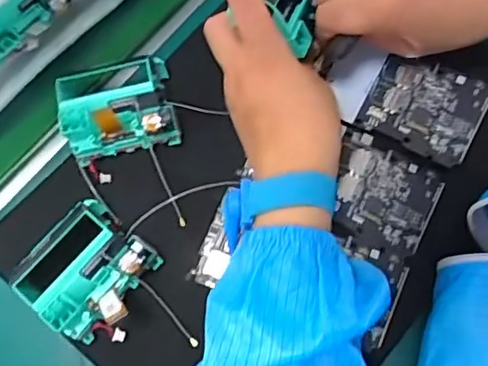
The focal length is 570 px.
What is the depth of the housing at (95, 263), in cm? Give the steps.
Edge pixels: (47, 325), (136, 235)
Real span ≈ 7.8 cm
Span in the image = √((136 − 47)² + (325 − 235)²) = 127 px
Depth = focal length × real span ÷ span in the image = 570 × 7.8 ÷ 127 = 35.0 cm
